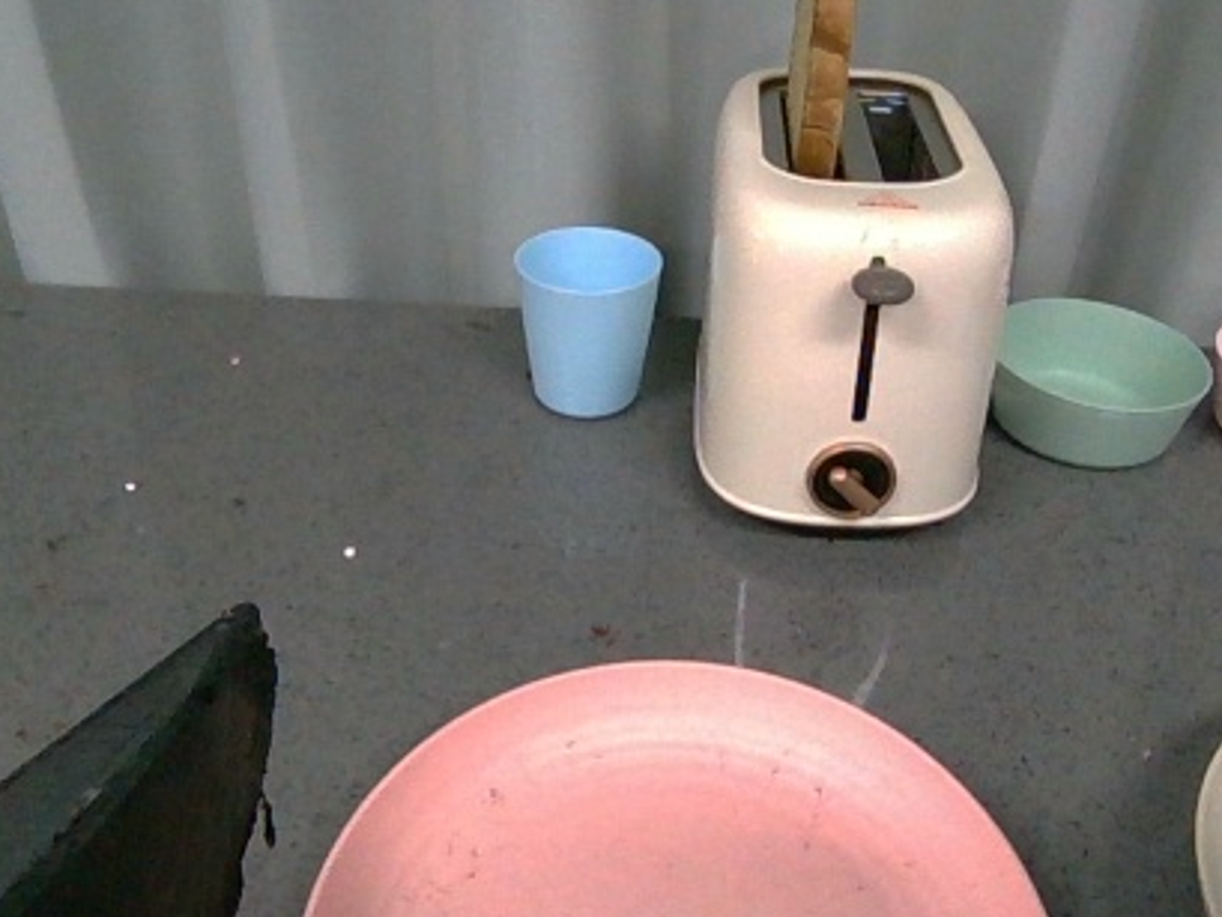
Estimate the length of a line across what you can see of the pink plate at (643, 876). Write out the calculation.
Real span ≈ 22.8 cm
Edge pixels: (318, 881), (1029, 881)
Span in pixels = 1029 − 318 = 711 px
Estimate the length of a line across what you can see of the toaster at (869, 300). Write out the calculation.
Real span ≈ 12.6 cm
Edge pixels: (709, 286), (1001, 312)
Span in pixels = √((1001 − 709)² + (312 − 286)²) = 293 px
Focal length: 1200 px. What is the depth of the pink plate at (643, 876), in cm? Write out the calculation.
Depth = focal length × real span / span in pixels = 1200 × 22.8 / 711 = 38.5 cm
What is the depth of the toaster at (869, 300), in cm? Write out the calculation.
Depth = focal length × real span / span in pixels = 1200 × 12.6 / 293 = 51.6 cm
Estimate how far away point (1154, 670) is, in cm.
50.4
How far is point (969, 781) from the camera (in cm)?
45.3
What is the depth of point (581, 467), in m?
0.619
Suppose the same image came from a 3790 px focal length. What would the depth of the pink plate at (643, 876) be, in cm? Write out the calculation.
Depth = focal length × real span / span in pixels = 3790 × 22.8 / 711 = 121.5 cm
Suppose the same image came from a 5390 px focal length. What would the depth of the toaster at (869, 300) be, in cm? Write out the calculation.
Depth = focal length × real span / span in pixels = 5390 × 12.6 / 293 = 231.8 cm
